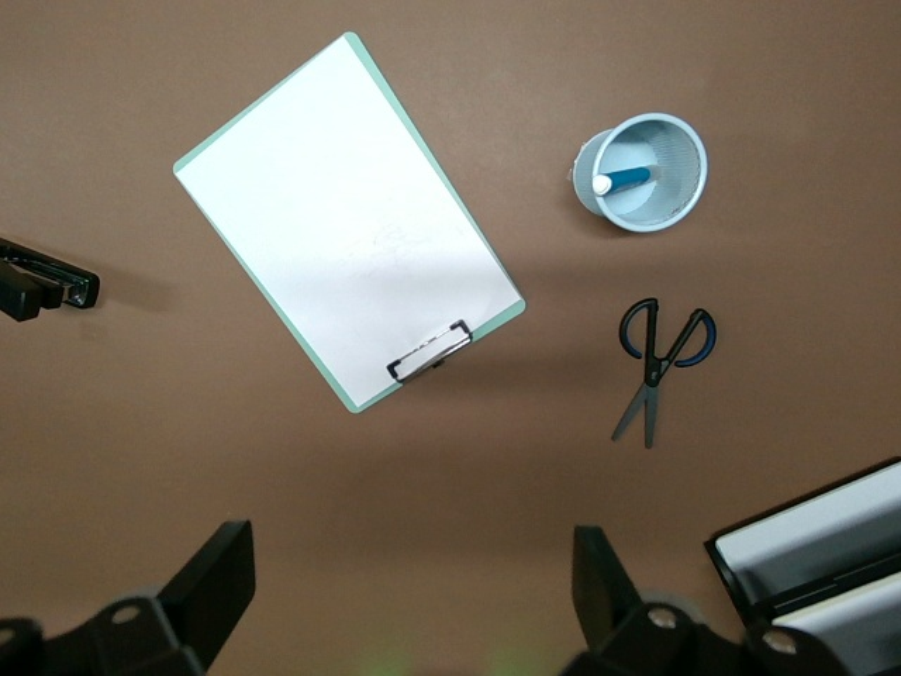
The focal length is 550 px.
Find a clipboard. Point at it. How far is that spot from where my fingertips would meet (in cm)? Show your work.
Where the fingertips would meet: pixel (418, 538), depth ≈ 16.4 cm
Clipboard: pixel (324, 189), depth ≈ 53.2 cm
Ahead = object depth - fingertip depth = 53.2 - 16.4 = 36.8 cm
Right of the fingertips ≈ -11.6 cm
Down from the fingertips ≈ -20.8 cm
Distance = sqrt(ahead^2 + right^2 + down^2) = sqrt(36.8^2 + (-11.6)^2 + (-20.8)^2) = 43.8 cm
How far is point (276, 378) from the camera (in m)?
0.588
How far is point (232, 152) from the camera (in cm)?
52.6
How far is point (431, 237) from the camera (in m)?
0.540
